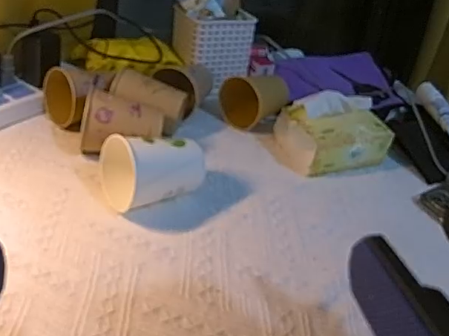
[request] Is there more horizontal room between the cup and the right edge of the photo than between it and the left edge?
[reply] yes
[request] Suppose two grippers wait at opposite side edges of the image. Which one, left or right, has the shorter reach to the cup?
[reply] left
